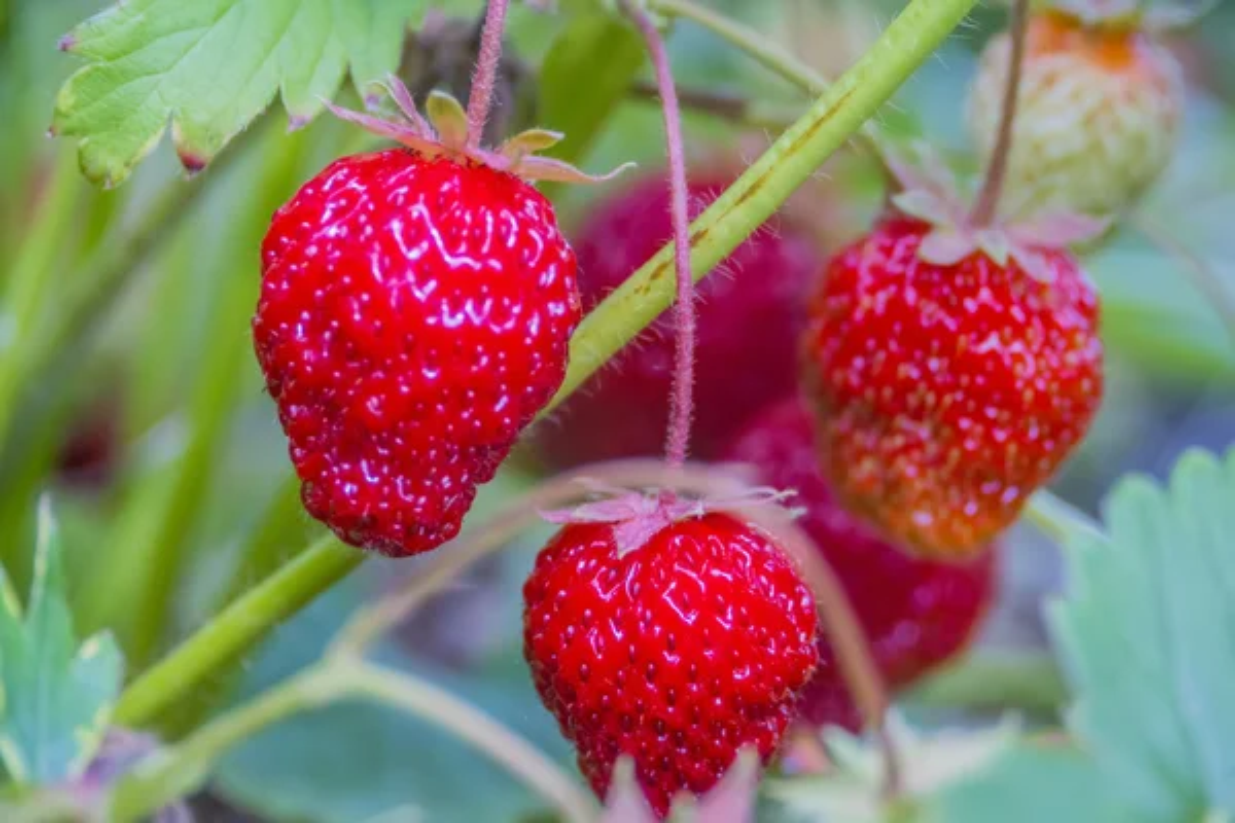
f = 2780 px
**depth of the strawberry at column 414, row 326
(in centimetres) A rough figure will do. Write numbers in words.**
Twenty-two centimetres.

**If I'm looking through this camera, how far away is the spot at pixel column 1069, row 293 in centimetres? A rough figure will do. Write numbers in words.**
Twenty-seven centimetres.

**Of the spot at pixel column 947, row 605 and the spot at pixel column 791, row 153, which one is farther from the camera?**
The spot at pixel column 947, row 605.

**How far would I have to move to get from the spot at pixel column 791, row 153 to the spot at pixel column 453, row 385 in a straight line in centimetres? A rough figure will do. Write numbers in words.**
Three centimetres.

